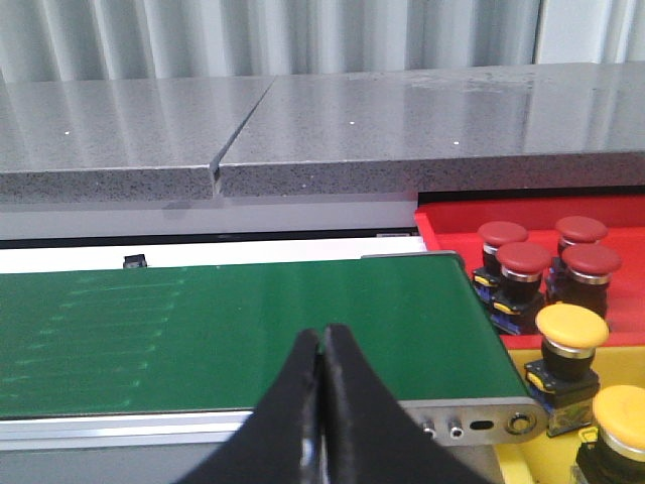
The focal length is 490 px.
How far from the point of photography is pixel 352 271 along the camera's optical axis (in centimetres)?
36.9

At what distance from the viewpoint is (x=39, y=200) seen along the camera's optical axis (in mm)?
543

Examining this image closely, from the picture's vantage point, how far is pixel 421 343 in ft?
0.962

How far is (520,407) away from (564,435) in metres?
0.091

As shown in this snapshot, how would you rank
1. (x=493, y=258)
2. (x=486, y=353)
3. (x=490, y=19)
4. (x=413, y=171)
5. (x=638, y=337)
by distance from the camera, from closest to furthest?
(x=486, y=353) < (x=638, y=337) < (x=493, y=258) < (x=413, y=171) < (x=490, y=19)

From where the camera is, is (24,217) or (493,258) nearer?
(493,258)

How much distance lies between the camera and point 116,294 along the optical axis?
1.167 ft

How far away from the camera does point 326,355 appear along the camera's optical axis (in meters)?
0.097

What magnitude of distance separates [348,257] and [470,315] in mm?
222

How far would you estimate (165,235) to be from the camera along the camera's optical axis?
578 mm

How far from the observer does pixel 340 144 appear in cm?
57.1

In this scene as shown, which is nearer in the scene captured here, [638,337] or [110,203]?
[638,337]

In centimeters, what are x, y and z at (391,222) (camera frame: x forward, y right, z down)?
(56.6, 8.2, -0.9)

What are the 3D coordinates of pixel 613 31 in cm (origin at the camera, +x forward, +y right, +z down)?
(99.5, 58.5, -39.5)

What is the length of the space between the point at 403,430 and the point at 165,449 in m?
0.226

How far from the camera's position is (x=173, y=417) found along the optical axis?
0.253 m

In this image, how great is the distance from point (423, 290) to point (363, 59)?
0.810 metres

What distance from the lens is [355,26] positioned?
1.011 m

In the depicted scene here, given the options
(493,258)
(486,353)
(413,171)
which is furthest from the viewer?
(413,171)

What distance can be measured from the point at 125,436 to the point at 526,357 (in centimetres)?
25.3

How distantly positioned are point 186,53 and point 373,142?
651mm

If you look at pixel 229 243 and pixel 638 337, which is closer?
pixel 638 337

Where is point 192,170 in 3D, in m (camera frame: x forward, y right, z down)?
(0.523, -0.133, -0.062)
